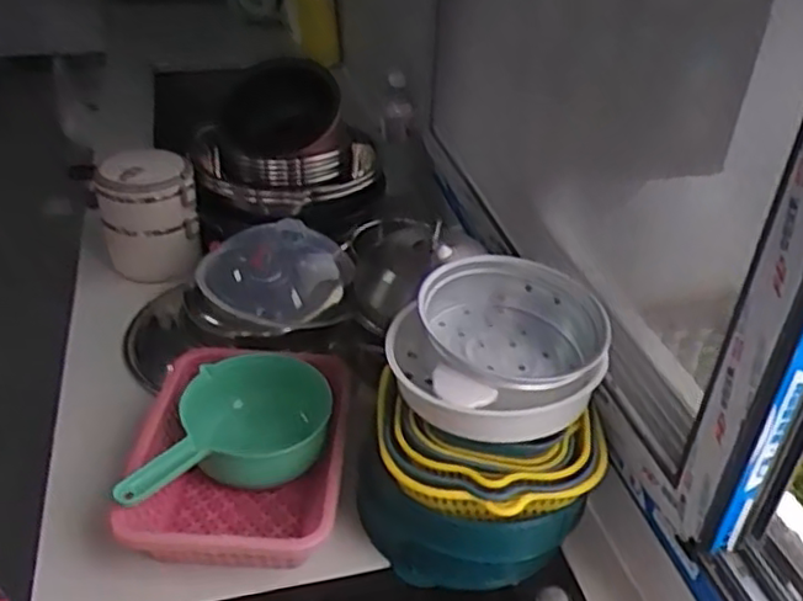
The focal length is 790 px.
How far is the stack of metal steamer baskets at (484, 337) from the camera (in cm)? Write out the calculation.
Edges: (384, 349), (610, 349)
Actual span ≈ 23.0 cm
Span in pixels = 610 - 384 = 226 px
Depth = focal length * actual span / span in pixels = 790 * 23.0 / 226 = 80.4 cm
